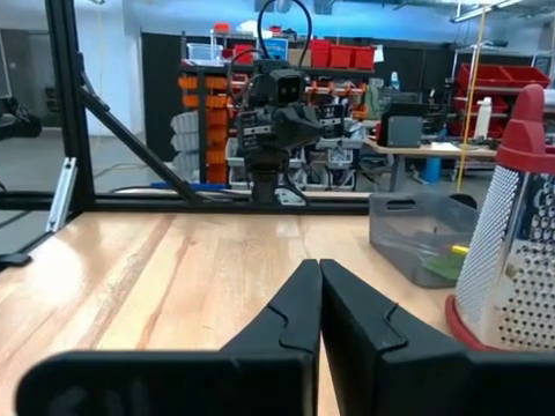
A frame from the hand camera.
### Quick one: the spot at pixel (398,59) nearer the lens than the spot at pixel (435,240)? True or false?
False.

### Estimate the distance that separates the spot at pixel (375,266) and the spot at pixel (57,221). (in centimetres)
45.7 cm.

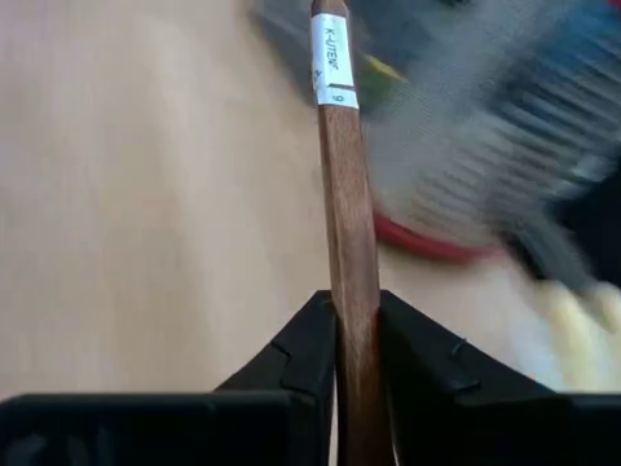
### Estimate the distance that separates the spot at pixel (247,319) and the spot at pixel (408,221). (in centimetres)
13.5 cm.

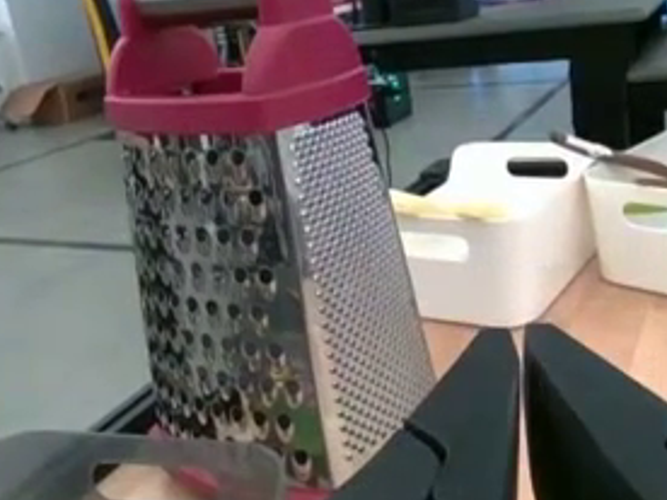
### Estimate the distance that separates the spot at pixel (269,455) and the spot at pixel (482,414). (in centimetres)
21.5 cm.

